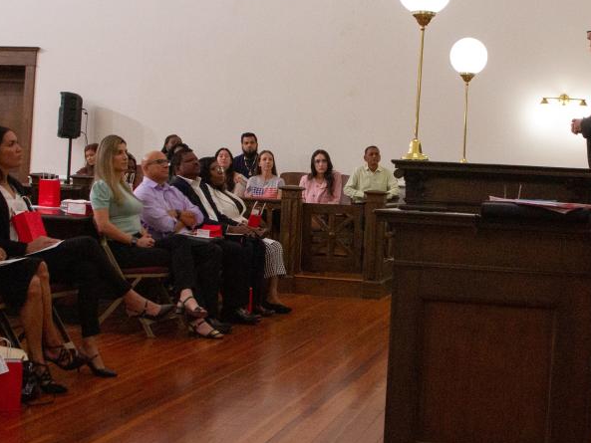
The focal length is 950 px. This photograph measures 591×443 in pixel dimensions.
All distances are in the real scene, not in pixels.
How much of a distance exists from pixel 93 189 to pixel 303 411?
7.06 feet

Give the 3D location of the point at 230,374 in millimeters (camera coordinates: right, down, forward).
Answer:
(-315, 746, 4625)

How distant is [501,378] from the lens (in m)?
2.84

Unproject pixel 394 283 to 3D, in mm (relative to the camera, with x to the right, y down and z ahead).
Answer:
(297, 186, 2865)

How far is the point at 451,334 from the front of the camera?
9.41 ft

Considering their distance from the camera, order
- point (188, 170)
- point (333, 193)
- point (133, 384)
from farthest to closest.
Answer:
point (333, 193) > point (188, 170) > point (133, 384)

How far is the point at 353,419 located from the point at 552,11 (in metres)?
7.22

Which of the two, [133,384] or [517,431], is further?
[133,384]

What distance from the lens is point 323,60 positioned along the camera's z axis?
10628 millimetres

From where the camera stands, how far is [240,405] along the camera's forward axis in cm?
401

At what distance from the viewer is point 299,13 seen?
1069cm

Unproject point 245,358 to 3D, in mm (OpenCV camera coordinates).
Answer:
(-265, 731, 5055)

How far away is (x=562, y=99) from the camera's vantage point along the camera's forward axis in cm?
989

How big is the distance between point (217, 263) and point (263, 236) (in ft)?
4.61

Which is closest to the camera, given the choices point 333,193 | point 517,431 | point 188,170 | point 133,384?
point 517,431

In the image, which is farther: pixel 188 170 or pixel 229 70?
pixel 229 70

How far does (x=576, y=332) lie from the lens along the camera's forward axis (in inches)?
110

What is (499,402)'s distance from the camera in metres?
2.84

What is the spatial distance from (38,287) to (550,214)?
2.28m

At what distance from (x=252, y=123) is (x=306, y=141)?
2.23ft

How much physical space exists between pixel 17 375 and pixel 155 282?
223cm

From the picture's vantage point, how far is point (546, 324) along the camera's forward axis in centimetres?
282

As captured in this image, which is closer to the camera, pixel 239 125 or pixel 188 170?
pixel 188 170
